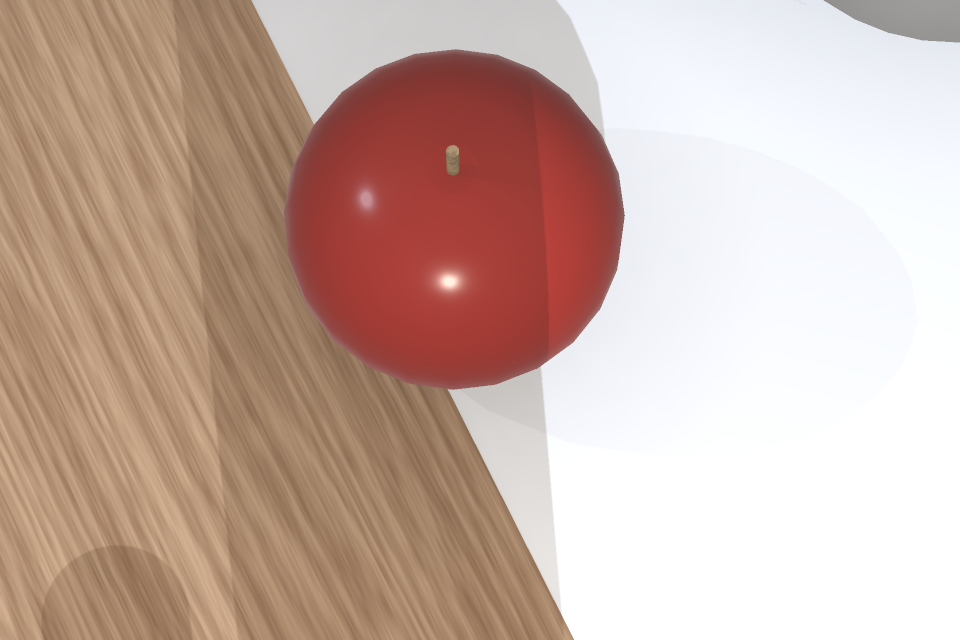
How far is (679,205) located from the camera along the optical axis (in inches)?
24.28

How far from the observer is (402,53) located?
626mm

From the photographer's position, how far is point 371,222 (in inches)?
21.78

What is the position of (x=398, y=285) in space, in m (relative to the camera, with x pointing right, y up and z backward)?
(-0.016, 0.007, -0.553)

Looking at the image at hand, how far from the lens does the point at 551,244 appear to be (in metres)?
0.555

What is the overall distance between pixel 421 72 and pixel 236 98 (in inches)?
2.79

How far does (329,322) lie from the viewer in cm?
57.1

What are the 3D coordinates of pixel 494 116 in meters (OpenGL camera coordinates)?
(0.003, 0.039, -0.557)

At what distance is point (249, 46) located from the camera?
626mm

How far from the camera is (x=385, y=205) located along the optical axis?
1.812 ft

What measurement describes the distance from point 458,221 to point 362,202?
0.76 inches

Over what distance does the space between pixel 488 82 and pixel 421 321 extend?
0.049m

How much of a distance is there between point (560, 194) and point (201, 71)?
0.348 feet

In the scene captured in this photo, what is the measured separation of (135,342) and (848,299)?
0.494 feet

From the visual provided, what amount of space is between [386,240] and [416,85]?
3.3 centimetres

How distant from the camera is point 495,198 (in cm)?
55.2

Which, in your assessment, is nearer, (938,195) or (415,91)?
(415,91)

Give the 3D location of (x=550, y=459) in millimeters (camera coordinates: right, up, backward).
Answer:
(15, -29, -601)

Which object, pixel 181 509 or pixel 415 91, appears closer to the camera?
pixel 415 91

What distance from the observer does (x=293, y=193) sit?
570 millimetres

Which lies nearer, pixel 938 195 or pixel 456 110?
pixel 456 110
